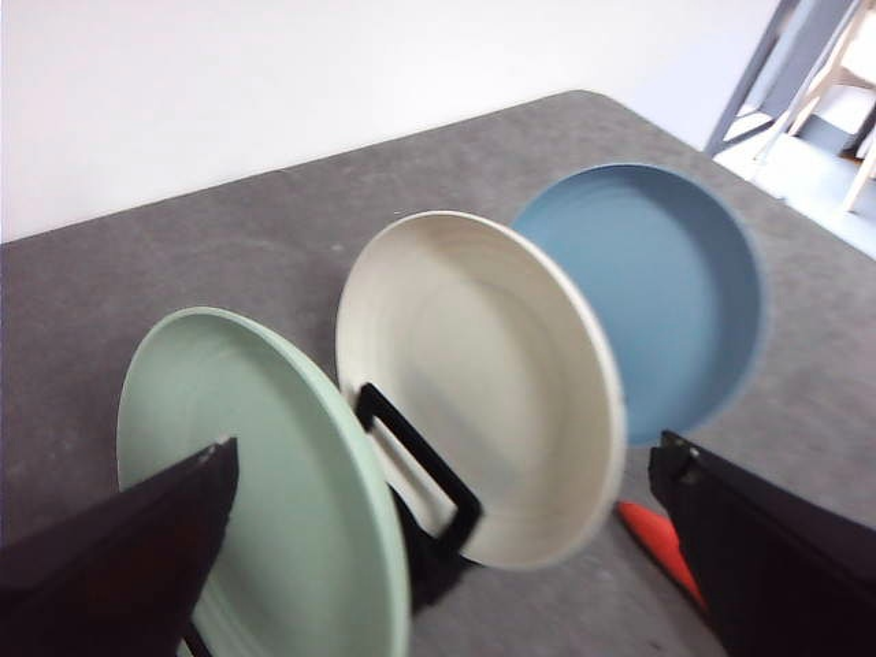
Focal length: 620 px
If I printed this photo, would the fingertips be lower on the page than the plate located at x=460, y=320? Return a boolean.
True
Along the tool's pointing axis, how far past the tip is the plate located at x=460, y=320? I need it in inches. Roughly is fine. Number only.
9
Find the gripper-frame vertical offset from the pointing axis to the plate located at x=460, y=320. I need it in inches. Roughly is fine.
2 down
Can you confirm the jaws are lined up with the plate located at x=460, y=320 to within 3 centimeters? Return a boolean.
False
